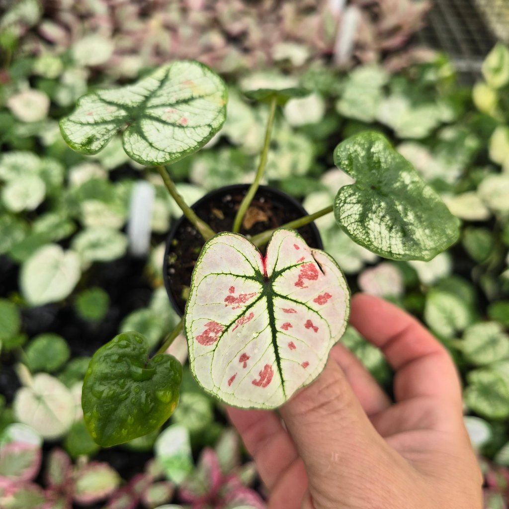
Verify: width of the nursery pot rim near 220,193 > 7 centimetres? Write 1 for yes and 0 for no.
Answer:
0
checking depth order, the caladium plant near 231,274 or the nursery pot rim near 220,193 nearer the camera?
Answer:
The caladium plant
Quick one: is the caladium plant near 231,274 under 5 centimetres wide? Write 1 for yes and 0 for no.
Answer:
0
